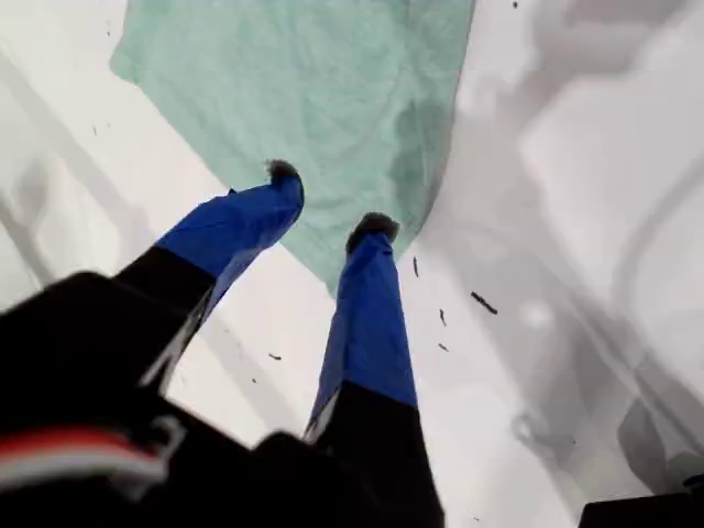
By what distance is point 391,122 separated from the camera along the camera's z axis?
27.8 cm

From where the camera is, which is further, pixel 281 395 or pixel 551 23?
pixel 281 395

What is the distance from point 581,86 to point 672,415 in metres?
0.15

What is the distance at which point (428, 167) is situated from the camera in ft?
0.90

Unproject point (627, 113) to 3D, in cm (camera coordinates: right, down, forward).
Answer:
(11.4, -6.1, 22.2)

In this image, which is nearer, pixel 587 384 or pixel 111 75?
pixel 587 384

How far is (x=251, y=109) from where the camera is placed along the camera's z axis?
0.33 meters

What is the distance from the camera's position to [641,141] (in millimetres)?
221

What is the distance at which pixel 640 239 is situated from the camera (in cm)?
22.9

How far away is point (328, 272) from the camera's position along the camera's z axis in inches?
12.82

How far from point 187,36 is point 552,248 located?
0.25 metres

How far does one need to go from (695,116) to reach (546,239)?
0.07 m

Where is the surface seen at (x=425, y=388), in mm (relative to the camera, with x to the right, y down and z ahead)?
(43, 70, 304)

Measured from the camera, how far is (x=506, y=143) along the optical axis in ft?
0.82

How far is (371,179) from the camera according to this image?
0.29m

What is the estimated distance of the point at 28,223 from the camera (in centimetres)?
50.4

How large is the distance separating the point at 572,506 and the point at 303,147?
0.24 meters

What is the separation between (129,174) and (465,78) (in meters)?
0.27

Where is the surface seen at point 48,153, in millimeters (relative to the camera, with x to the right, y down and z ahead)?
(-254, -94, 463)

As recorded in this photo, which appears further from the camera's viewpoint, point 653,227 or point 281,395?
point 281,395

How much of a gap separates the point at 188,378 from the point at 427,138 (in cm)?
27.3
